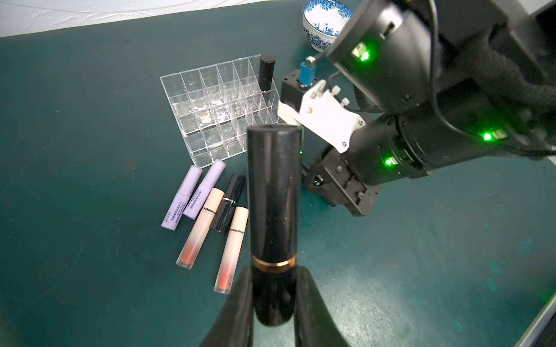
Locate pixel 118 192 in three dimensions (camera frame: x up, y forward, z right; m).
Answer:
(-0.029, 0.250, -0.200)

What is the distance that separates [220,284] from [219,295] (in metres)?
0.017

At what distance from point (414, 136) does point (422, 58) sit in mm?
50

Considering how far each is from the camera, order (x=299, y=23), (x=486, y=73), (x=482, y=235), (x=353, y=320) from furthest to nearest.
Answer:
(x=299, y=23)
(x=482, y=235)
(x=353, y=320)
(x=486, y=73)

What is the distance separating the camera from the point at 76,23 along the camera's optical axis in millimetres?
335

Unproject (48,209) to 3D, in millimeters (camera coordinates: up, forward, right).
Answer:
(-46, 230, -268)

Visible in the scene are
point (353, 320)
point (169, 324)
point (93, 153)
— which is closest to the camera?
point (169, 324)

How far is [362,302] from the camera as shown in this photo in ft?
0.798

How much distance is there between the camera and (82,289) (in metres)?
0.207

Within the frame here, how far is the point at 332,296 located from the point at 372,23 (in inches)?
10.29

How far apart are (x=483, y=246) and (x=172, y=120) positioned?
1.670 feet

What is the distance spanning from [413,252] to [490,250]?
13.1 cm

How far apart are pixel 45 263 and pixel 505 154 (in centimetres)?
40.8

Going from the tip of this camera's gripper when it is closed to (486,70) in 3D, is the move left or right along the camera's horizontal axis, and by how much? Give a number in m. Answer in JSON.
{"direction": "right", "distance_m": 0.097}

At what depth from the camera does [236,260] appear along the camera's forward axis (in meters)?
0.232

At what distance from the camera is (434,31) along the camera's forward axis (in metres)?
0.099

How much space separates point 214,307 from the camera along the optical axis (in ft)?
0.718

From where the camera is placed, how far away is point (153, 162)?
0.271 metres

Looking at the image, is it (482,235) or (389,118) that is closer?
(389,118)

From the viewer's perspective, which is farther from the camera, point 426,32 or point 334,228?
point 334,228

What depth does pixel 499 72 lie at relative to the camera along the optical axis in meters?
0.086

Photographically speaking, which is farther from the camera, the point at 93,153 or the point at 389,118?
the point at 93,153

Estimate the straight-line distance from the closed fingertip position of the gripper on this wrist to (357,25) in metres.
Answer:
0.134

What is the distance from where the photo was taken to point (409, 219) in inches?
11.67

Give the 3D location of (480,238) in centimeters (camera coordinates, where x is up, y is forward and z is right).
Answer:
(-10.3, 30.1, 32.0)

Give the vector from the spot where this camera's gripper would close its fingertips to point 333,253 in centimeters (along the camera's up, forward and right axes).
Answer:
(-5.7, 16.6, 7.8)

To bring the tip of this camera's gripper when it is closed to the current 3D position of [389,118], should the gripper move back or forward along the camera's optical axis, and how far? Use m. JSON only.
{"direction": "forward", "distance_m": 0.058}
